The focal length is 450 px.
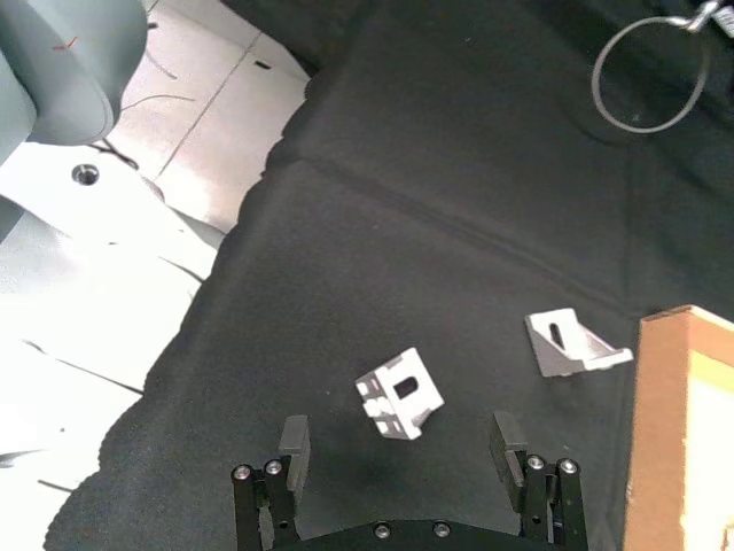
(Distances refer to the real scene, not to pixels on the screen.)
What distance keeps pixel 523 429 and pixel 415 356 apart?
0.082 meters

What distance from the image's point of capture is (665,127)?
39.5 centimetres

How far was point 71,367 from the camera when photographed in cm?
52.6

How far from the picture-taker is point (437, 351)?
0.870 feet

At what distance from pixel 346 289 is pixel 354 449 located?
3.40 inches

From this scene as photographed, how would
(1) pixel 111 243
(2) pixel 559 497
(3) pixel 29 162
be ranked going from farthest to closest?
(3) pixel 29 162 → (1) pixel 111 243 → (2) pixel 559 497

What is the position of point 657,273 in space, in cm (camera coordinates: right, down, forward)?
(22.1, -0.2, 34.0)

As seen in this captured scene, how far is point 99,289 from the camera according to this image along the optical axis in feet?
1.795

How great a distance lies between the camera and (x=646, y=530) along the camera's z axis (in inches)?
10.01

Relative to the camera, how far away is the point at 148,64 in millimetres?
1022

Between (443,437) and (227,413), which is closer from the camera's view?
(227,413)

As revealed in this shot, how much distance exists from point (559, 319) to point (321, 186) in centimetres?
17.4

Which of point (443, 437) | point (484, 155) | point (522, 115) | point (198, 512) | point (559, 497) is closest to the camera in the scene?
point (559, 497)

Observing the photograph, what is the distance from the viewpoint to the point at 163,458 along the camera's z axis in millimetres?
209

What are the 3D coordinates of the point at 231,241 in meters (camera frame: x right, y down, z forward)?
(-0.078, -0.020, 0.260)

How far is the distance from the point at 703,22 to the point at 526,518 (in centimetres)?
31.5

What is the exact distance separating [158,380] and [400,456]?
0.131 meters

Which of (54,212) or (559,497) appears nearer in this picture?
(559,497)

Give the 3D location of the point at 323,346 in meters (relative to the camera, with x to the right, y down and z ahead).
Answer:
(-0.023, 0.038, 0.247)

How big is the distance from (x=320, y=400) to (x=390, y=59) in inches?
9.52

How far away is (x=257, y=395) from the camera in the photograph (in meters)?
0.229

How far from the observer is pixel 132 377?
0.535 metres
